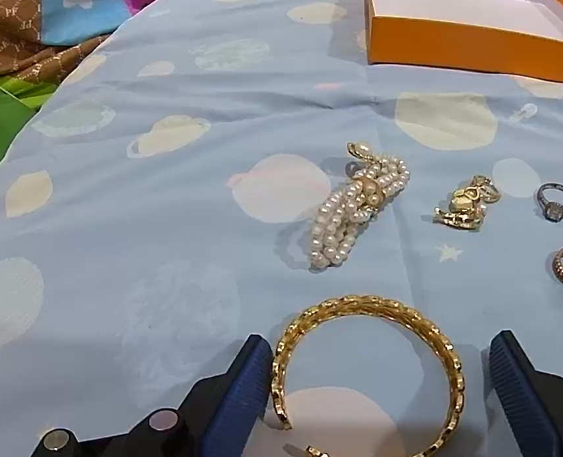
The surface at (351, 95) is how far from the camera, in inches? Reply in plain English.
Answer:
The surface at (351, 95) sits 8.3 in from the camera.
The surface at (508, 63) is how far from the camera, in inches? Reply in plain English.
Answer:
The surface at (508, 63) sits 8.5 in from the camera.
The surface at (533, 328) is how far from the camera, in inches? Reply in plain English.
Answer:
The surface at (533, 328) sits 4.6 in from the camera.
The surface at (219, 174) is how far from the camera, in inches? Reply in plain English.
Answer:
The surface at (219, 174) sits 7.3 in from the camera.
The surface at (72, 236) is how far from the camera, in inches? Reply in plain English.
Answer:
The surface at (72, 236) sits 6.8 in from the camera.
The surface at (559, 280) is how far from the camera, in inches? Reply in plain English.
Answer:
The surface at (559, 280) sits 4.9 in from the camera.
